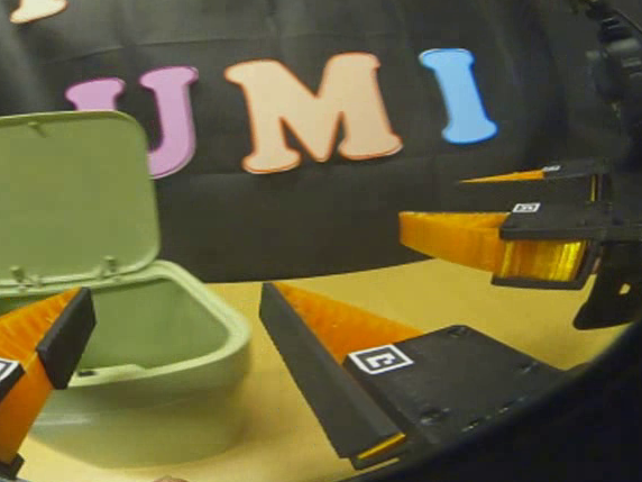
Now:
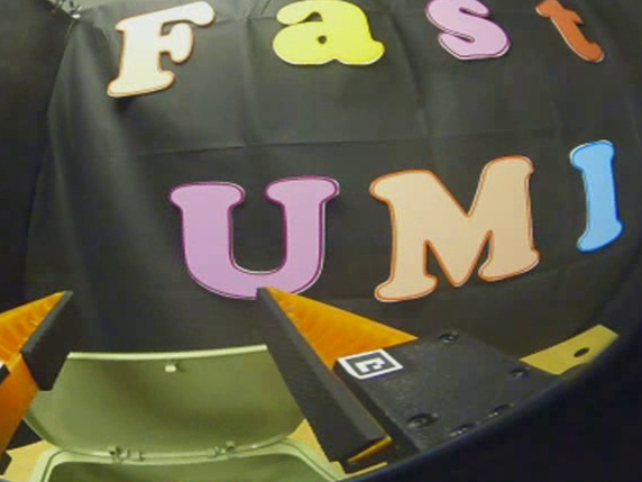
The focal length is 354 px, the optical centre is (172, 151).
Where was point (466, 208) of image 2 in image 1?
[314, 91]
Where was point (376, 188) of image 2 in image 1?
[230, 73]
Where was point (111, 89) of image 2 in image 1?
[14, 17]
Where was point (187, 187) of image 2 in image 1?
[79, 85]
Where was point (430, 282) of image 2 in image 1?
[293, 156]
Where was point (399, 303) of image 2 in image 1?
[271, 175]
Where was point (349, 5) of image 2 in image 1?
out of view
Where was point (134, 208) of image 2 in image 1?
[35, 105]
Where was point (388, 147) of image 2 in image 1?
[241, 44]
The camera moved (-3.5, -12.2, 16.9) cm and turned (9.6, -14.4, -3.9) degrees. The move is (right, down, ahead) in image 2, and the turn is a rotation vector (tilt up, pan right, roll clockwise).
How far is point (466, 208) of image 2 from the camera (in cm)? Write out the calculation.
Same point in image 1: (314, 91)
Lens distortion: too large to triangulate
Depth by eye ≈ 45.2 cm
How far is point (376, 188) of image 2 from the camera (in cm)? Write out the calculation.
Same point in image 1: (230, 73)
Lens distortion: too large to triangulate
Depth by eye ≈ 53.7 cm
